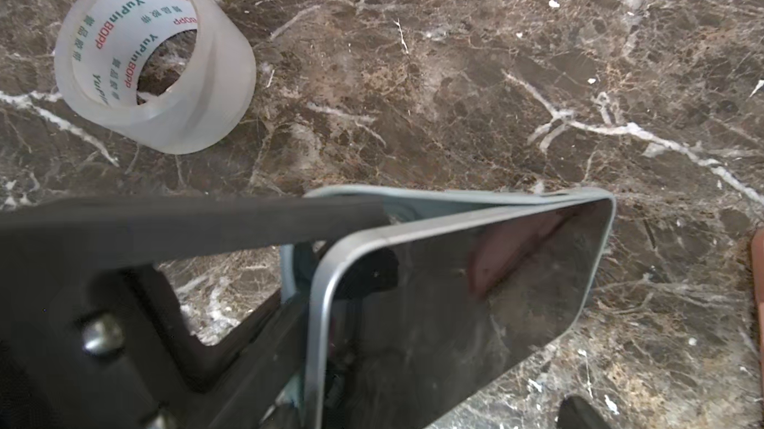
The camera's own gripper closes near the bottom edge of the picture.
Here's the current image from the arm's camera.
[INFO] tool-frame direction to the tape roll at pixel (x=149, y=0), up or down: Up
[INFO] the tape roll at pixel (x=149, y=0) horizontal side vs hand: Left
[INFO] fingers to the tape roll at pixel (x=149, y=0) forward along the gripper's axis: 0.201 m
